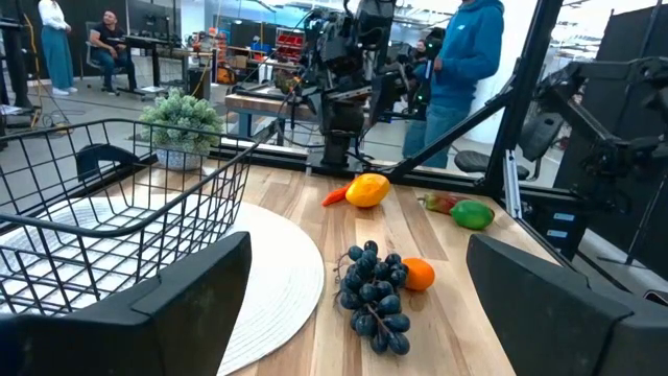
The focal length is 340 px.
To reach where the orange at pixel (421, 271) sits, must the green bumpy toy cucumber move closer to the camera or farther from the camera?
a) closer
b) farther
a
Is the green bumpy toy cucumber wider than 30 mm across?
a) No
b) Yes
b
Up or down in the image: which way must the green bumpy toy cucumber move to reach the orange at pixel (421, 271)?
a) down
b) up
a
